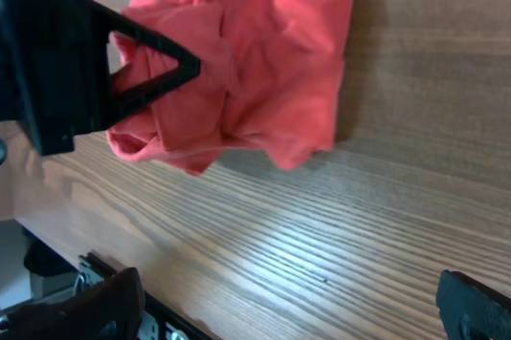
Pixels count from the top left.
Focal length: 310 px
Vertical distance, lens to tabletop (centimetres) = 24.1
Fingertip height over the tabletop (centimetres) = 16.7
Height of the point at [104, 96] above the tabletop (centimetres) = 15.8
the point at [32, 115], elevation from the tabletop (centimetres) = 18.9
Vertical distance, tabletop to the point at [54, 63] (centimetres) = 18.2
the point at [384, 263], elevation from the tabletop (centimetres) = 0.0
